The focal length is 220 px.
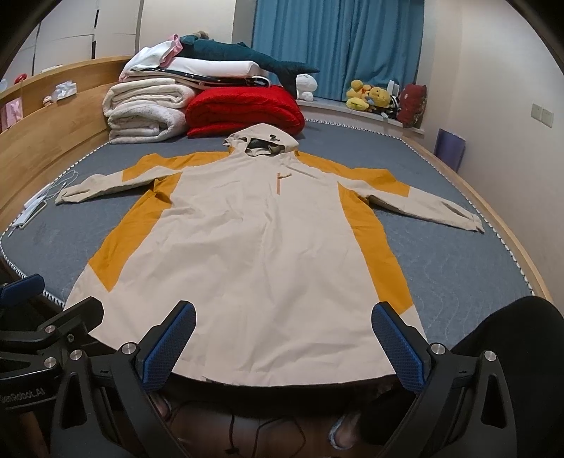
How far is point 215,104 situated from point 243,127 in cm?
17.8

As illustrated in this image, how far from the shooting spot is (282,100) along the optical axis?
849mm

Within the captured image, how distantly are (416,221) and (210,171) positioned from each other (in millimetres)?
611

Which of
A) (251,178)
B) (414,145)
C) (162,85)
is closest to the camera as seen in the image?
(251,178)

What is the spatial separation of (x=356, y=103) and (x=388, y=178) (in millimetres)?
886

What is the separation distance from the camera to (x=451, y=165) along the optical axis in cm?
107.0

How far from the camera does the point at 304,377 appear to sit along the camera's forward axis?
0.224m

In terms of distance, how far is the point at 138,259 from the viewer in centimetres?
33.2

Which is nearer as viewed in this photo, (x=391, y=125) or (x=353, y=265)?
(x=353, y=265)

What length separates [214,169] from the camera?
2.008ft

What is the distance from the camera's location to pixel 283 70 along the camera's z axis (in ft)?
2.842

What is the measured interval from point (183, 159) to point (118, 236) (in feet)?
1.340

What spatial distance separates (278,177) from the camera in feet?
2.033

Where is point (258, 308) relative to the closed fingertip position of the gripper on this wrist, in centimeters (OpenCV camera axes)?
(-3.4, 6.2, 16.9)

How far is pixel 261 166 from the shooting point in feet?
2.157

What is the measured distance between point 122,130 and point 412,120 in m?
1.879

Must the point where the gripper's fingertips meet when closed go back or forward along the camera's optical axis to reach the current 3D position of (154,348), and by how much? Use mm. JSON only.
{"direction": "back", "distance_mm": 61}

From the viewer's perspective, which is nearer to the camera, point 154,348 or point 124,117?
point 154,348

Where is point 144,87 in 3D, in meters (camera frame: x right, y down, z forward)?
(-0.721, -0.801, 0.767)

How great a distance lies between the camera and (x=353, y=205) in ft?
1.782

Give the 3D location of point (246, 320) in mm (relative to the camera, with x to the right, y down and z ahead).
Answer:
(-47, 111, 281)

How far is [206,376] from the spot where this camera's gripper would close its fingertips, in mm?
175

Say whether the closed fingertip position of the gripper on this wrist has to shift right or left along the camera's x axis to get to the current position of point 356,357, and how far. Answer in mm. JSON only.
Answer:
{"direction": "right", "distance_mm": 99}

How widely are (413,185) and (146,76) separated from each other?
1383 millimetres

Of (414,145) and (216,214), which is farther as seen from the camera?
(414,145)

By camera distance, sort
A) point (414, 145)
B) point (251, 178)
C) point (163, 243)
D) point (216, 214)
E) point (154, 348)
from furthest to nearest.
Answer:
point (414, 145) → point (251, 178) → point (216, 214) → point (163, 243) → point (154, 348)

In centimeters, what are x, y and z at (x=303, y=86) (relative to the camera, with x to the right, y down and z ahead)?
(15.2, -106.0, 123.8)
